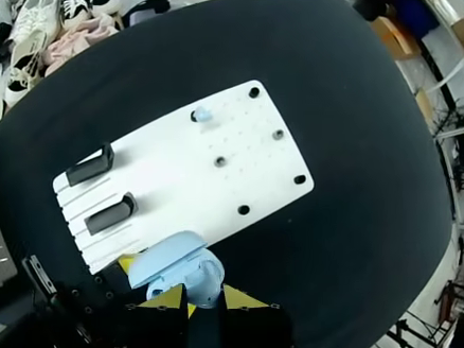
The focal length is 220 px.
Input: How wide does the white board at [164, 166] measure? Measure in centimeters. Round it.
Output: Roughly 16 centimeters.
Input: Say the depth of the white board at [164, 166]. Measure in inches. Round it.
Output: Roughly 10 inches.
